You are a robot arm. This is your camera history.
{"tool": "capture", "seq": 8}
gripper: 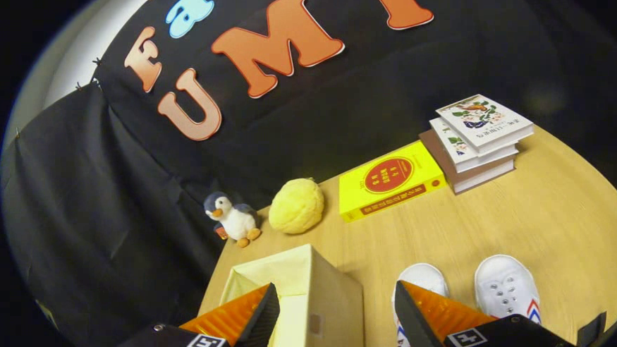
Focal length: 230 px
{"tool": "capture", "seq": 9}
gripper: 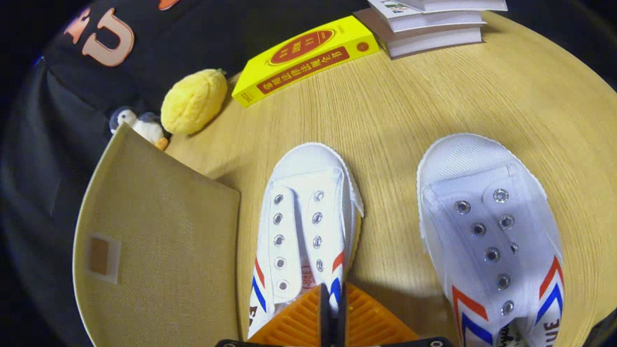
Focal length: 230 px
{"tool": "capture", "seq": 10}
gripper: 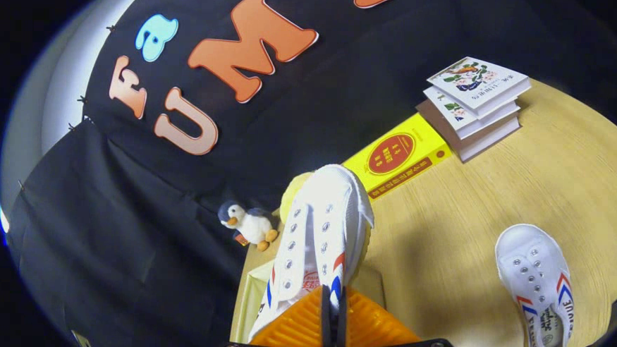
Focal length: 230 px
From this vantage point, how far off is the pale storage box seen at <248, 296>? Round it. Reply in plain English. Seen from the camera, the pale storage box seen at <248, 296> lies at a depth of 14 in.
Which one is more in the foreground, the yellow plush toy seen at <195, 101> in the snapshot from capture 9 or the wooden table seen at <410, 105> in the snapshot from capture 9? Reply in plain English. Of the yellow plush toy seen at <195, 101> in the snapshot from capture 9 and the wooden table seen at <410, 105> in the snapshot from capture 9, the camera is closer to the wooden table.
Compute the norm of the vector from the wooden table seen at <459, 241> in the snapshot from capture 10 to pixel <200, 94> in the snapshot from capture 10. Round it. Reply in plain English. A string stretched from the wooden table seen at <459, 241> in the snapshot from capture 10 to pixel <200, 94> in the snapshot from capture 10 would measure 35 in.
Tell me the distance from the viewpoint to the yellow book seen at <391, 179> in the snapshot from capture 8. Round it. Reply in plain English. The depth of the yellow book seen at <391, 179> in the snapshot from capture 8 is 20 in.
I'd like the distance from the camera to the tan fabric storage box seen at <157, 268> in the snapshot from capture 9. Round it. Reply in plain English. Looking through the camera, the tan fabric storage box seen at <157, 268> in the snapshot from capture 9 is about 6 in away.
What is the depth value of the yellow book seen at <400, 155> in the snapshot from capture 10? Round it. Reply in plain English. The estimated depth of the yellow book seen at <400, 155> in the snapshot from capture 10 from the camera is 20 in.
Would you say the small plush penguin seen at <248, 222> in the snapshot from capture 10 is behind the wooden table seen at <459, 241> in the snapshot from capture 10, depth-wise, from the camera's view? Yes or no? Yes.
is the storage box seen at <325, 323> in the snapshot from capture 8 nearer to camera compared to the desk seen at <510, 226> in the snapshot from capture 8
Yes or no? Yes.
